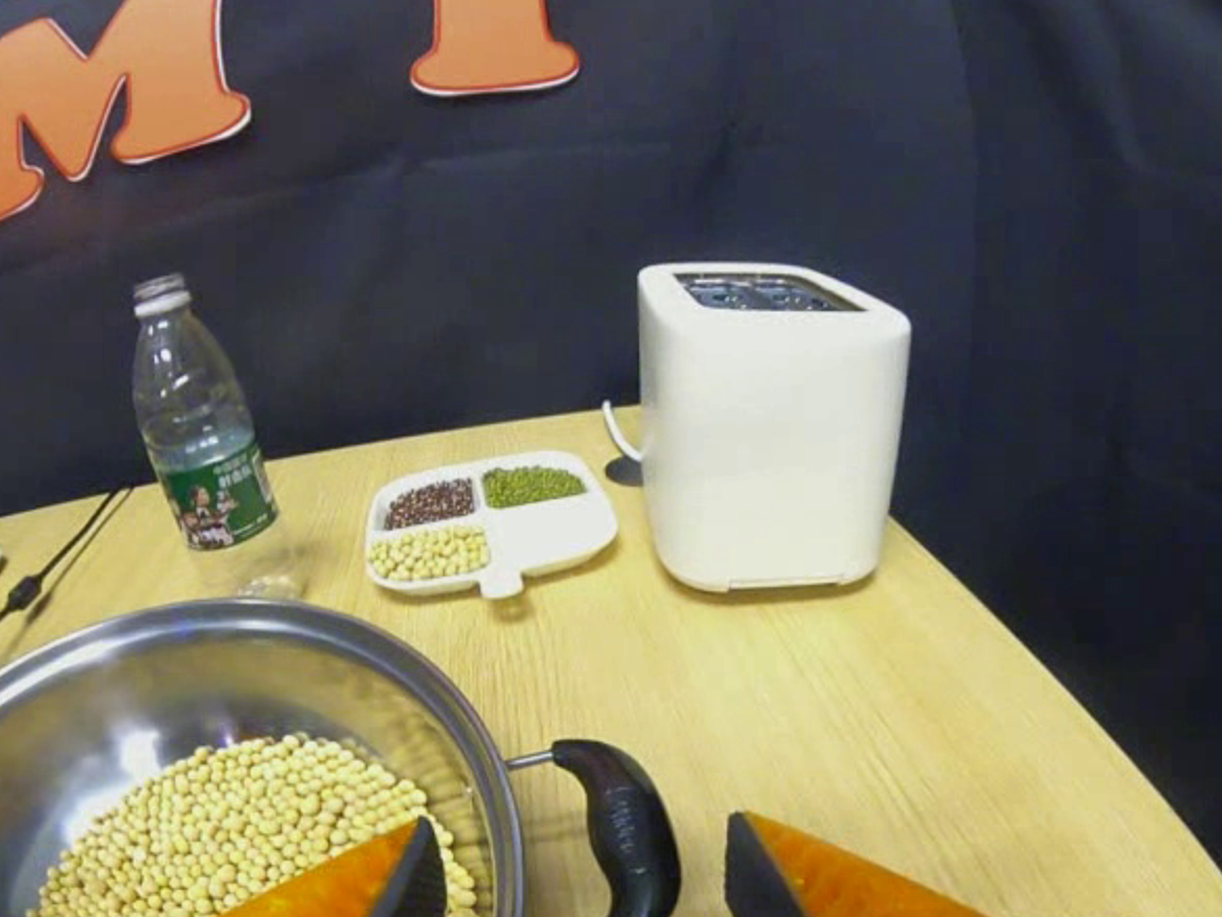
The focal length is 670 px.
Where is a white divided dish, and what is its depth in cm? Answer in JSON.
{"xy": [489, 521], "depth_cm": 41.0}
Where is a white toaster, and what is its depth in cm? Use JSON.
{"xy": [769, 422], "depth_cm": 28.0}
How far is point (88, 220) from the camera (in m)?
0.454
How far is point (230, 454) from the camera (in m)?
0.314
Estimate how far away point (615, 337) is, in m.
0.643
